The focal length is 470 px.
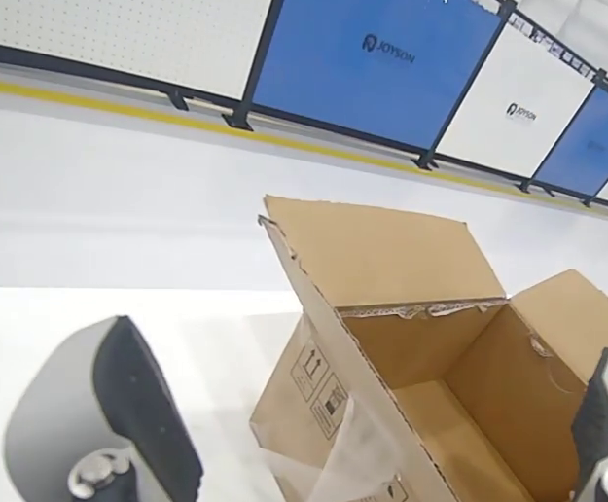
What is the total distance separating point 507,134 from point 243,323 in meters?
3.560

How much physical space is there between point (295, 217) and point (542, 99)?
370.2 centimetres

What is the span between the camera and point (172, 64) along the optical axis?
2.390 m

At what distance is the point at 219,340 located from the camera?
54.0cm

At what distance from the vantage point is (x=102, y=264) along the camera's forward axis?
4.725 ft

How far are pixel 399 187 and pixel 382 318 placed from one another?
2.591m

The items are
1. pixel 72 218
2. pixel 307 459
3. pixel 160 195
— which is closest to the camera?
pixel 307 459

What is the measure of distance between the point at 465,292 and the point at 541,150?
153.90 inches

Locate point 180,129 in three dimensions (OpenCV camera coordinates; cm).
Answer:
(-56.5, -55.3, 236.4)

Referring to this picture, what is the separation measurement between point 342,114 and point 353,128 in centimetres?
13.9

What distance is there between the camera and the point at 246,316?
59.2 cm

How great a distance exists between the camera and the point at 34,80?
2.186 meters

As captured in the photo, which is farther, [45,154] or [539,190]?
[539,190]

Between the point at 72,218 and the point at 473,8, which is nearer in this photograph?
the point at 72,218

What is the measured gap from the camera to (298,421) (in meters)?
0.382

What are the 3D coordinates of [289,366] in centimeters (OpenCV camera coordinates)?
(-1.3, 9.9, 39.6)

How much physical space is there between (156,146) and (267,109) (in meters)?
0.783

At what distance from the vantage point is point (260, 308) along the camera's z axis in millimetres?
614

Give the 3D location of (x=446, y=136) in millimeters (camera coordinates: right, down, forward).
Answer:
(1004, -806, 3339)

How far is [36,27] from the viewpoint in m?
2.086

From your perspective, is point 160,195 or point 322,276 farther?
point 160,195

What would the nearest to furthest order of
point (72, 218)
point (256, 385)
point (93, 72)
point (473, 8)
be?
point (256, 385), point (72, 218), point (93, 72), point (473, 8)

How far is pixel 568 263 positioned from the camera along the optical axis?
3.119 meters
